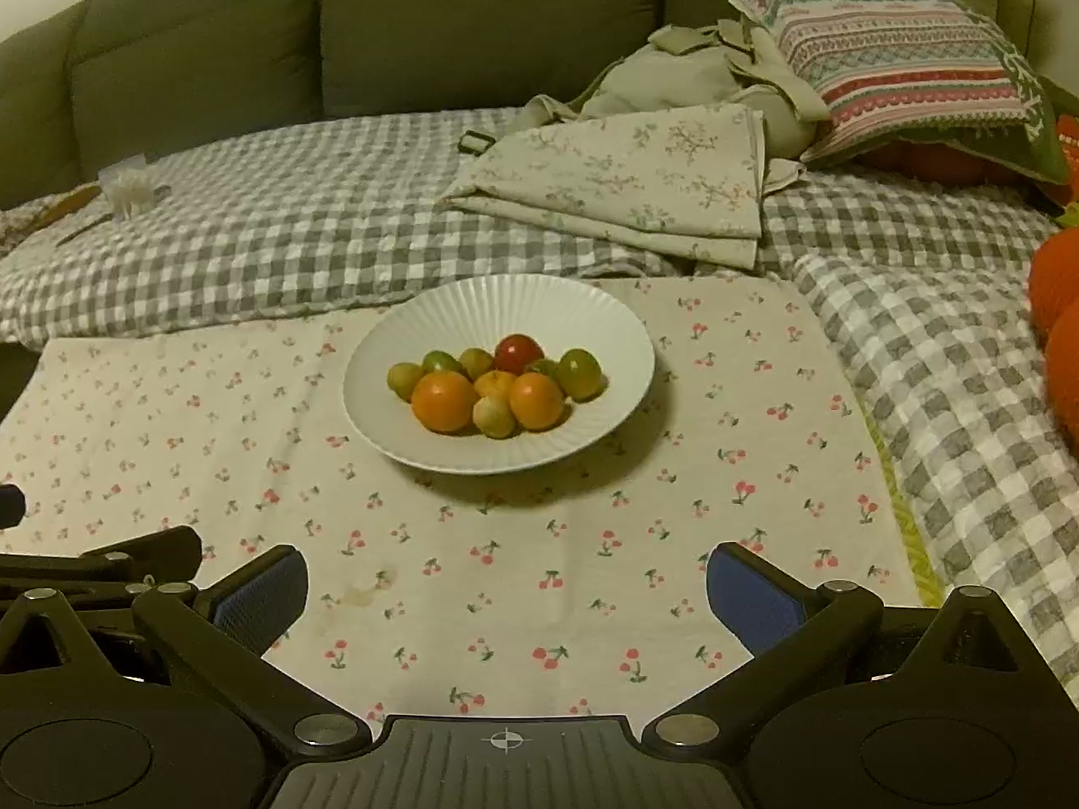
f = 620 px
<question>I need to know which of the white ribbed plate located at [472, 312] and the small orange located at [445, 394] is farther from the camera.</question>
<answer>white ribbed plate</answer>
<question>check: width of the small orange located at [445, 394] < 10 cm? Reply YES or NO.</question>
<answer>YES</answer>
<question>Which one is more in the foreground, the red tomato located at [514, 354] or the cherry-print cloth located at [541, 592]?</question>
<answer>cherry-print cloth</answer>
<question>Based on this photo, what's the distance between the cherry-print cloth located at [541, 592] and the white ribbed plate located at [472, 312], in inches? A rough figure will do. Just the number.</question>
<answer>9</answer>
